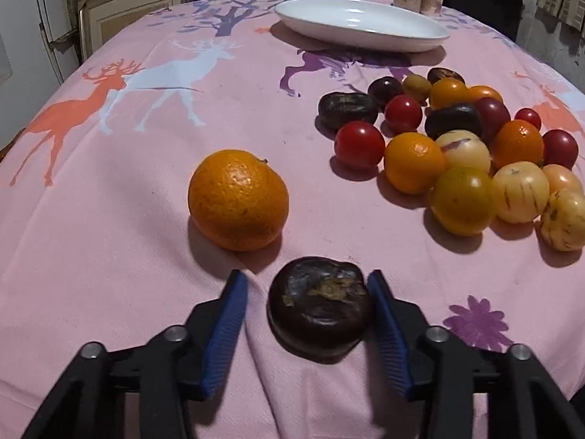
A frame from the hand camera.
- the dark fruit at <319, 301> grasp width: 3.8 centimeters
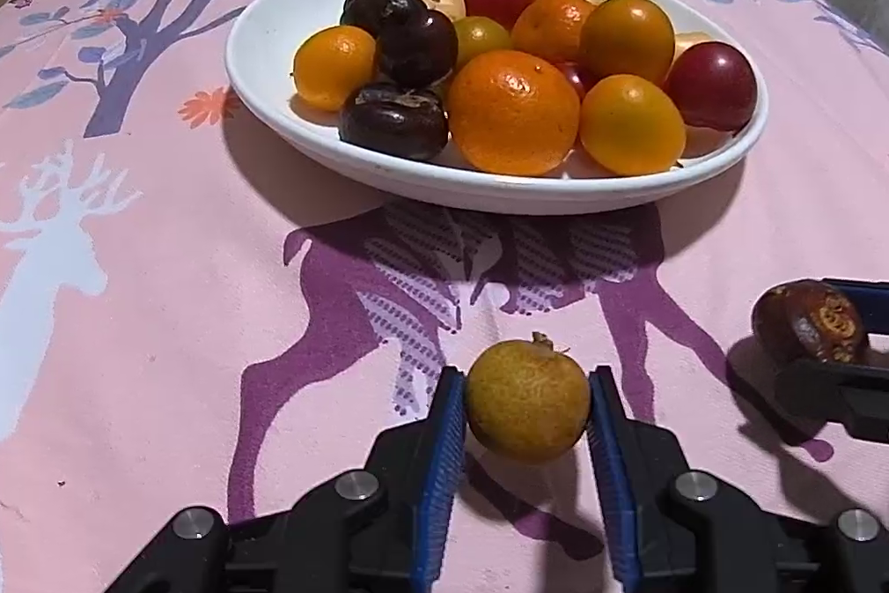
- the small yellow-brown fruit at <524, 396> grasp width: 2.7 centimeters
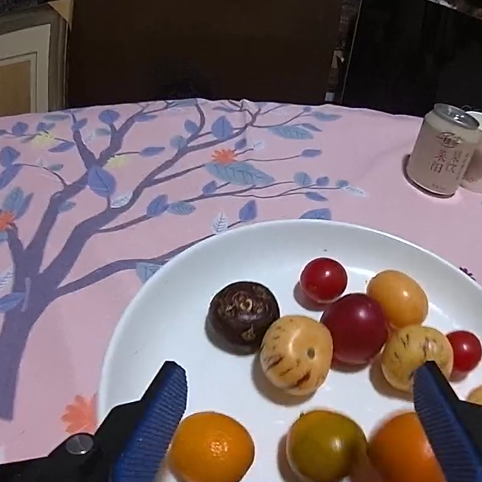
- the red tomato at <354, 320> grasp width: 3.1 centimeters
